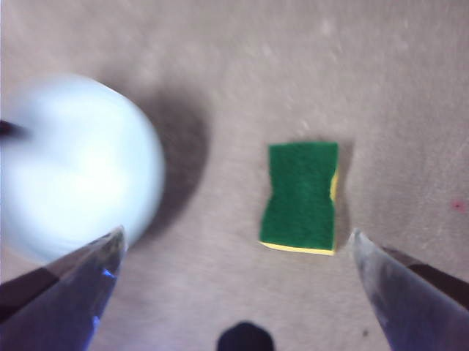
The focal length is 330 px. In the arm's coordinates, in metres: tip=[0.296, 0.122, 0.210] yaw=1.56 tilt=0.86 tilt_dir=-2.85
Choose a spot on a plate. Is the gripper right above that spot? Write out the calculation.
Plate: pixel (74, 164)
Spot straight below the gripper: (307, 289)
Error right in the image ~ -0.264 m
Error up in the image ~ 0.144 m
Image right, in the arm's axes = (cos(yaw), sin(yaw)) = (cos(1.56), sin(1.56)) = (0.011, 1.000)
Image up, in the arm's axes = (-sin(yaw), cos(yaw)) = (-1.000, 0.011)
Move = error right * image right + error up * image up = -0.264 * (0.011, 1.000) + 0.144 * (-1.000, 0.011) = (-0.147, -0.262) m
New position = tip + move = (0.296, 0.122) + (-0.147, -0.262) = (0.149, -0.140) m
Length of the move = sqrt((-0.147)**2 + (-0.262)**2) = 0.300 m
Lined up (within 0.02 m)? 0.300 >= 0.02, so no
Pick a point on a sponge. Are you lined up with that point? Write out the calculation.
Sponge: pixel (300, 196)
Spot straight below the gripper: (307, 289)
Error right in the image ~ 0.005 m, ignoring height (the point only appears left of the landing spot because of the viewpoint)
Error up in the image ~ 0.075 m
Image right, in the arm's axes = (cos(yaw), sin(yaw)) = (cos(1.56), sin(1.56)) = (0.011, 1.000)
Image up, in the arm's axes = (-sin(yaw), cos(yaw)) = (-1.000, 0.011)
Move = error right * image right + error up * image up = 0.005 * (0.011, 1.000) + 0.075 * (-1.000, 0.011) = (-0.075, 0.006) m
New position = tip + move = (0.296, 0.122) + (-0.075, 0.006) = (0.221, 0.128) m
Length of the move = sqrt((-0.075)**2 + 0.006**2) = 0.075 m
Lined up (within 0.02 m)? 0.075 >= 0.02, so no
